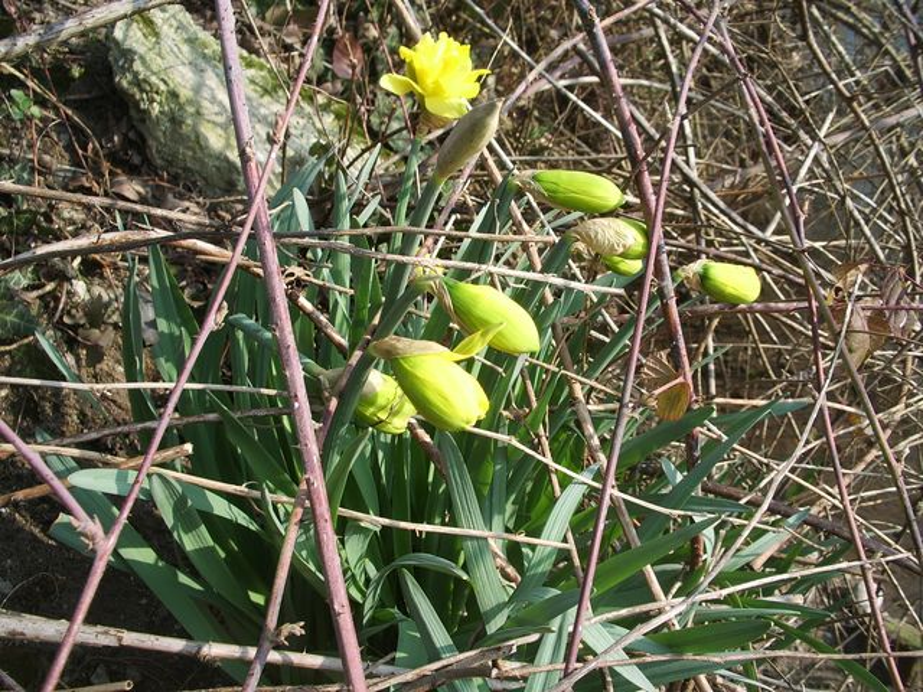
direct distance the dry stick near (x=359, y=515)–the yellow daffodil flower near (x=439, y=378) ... 11.5cm
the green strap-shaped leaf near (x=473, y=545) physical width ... 1.5cm
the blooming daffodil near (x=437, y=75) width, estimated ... 5.4cm
